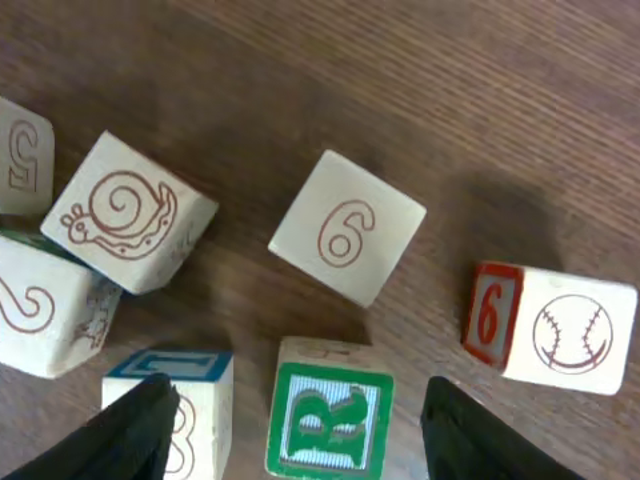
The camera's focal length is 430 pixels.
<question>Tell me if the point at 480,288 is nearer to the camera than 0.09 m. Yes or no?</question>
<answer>no</answer>
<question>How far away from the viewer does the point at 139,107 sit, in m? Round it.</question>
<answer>Close to 0.14 m.</answer>
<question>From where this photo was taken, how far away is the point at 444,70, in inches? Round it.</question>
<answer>It's 6 in away.</answer>
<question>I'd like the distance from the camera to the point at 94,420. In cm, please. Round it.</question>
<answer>Around 7 cm.</answer>
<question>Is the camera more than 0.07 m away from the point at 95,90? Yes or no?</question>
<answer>yes</answer>
